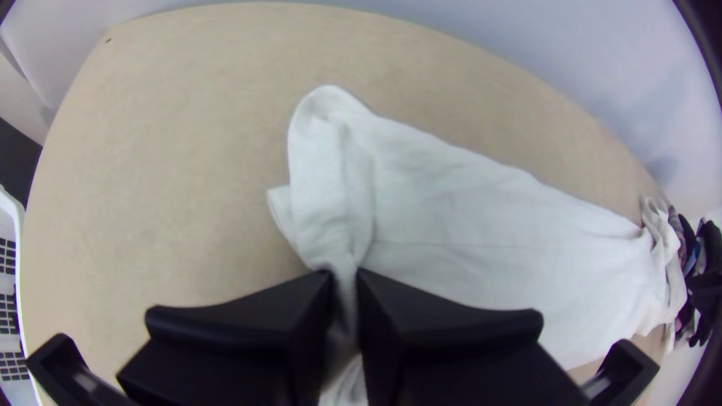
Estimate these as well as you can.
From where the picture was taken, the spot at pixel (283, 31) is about 123 mm away.
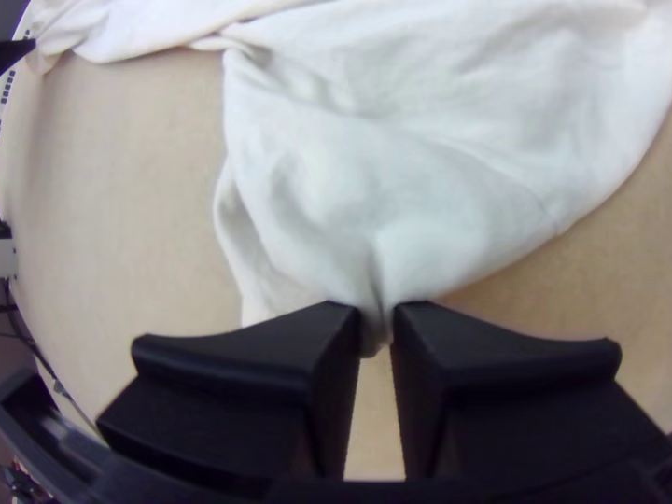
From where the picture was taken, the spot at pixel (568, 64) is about 79 mm away.
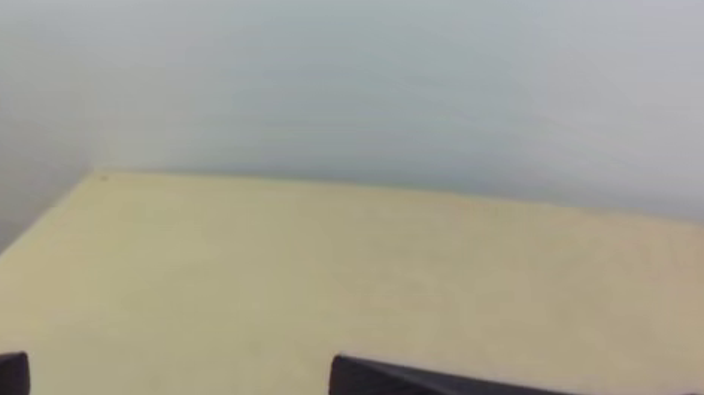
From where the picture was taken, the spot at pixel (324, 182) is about 581 mm away.
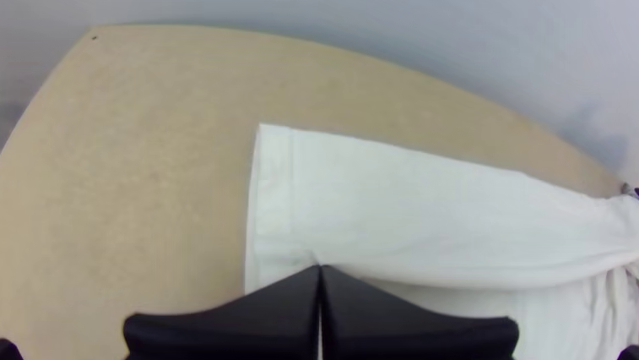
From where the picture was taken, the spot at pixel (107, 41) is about 235 mm away.
